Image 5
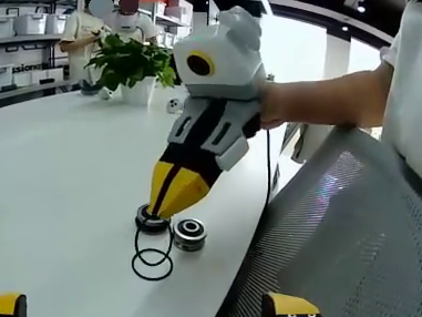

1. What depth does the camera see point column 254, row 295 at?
about 216 mm
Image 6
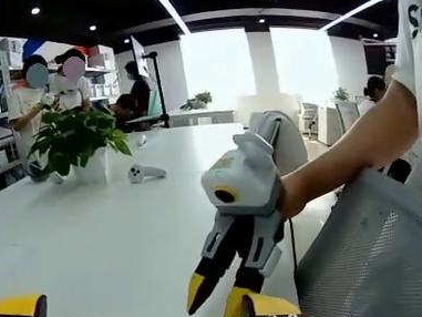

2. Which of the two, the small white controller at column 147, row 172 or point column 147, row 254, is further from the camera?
the small white controller at column 147, row 172
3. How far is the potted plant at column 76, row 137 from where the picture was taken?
about 684 mm
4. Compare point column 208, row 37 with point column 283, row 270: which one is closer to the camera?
point column 283, row 270
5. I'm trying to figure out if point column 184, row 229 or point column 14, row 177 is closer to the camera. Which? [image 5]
point column 184, row 229
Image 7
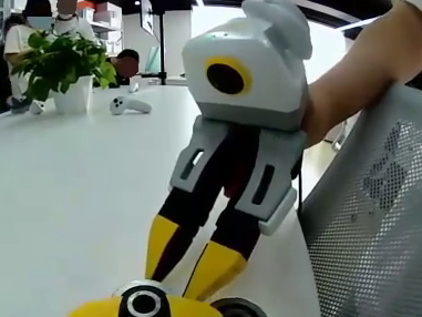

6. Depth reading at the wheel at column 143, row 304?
about 114 mm
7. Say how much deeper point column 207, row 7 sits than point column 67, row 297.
about 4697 mm
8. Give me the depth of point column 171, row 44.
about 5095 mm
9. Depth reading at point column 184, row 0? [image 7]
about 4661 mm
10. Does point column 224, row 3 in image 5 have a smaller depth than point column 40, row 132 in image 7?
no
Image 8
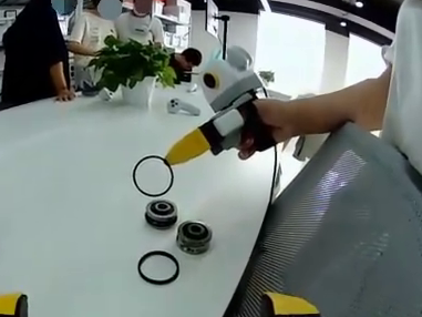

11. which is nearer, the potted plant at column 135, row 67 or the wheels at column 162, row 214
the wheels
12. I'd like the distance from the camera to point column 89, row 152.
about 455 mm
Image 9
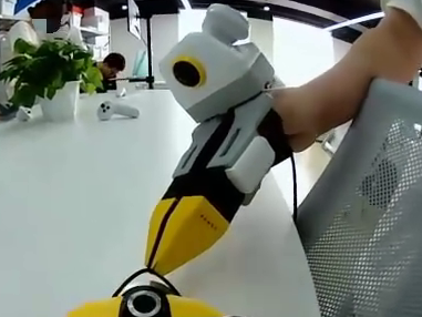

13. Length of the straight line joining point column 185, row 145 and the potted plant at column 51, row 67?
about 498 mm
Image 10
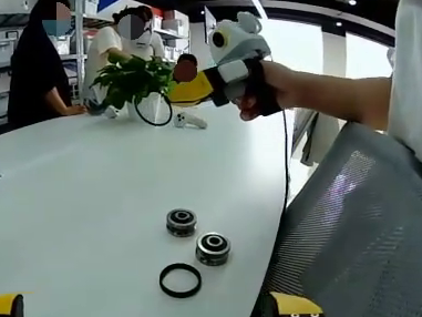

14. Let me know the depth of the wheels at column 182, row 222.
about 298 mm
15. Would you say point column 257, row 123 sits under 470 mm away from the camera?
no
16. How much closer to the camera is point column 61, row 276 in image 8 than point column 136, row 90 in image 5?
715 mm
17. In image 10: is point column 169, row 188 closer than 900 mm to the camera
yes
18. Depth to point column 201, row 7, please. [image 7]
about 4790 mm
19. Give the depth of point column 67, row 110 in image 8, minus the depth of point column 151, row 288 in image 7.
664 mm
